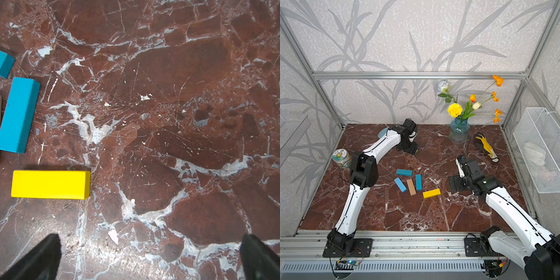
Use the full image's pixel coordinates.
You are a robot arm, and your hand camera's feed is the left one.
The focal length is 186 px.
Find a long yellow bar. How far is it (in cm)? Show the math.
Pixel: (50, 184)
Endpoints: (11, 183), (90, 185)
Size in the image = √((90 − 11)² + (185 − 183)²) = 79 px
True size ≈ 9.6 cm
Depth = focal length × true size ÷ size in the image = 186 × 9.6 ÷ 79 = 22.6 cm
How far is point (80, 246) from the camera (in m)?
0.221
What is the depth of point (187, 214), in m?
0.215
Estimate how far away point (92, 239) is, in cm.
22.1
